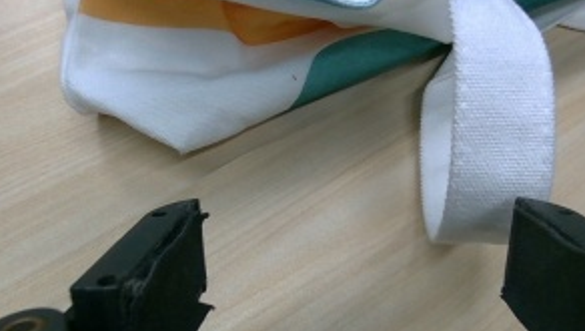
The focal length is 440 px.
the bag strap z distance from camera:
10.1 centimetres
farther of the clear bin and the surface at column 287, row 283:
not in this picture
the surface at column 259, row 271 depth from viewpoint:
14.6 centimetres
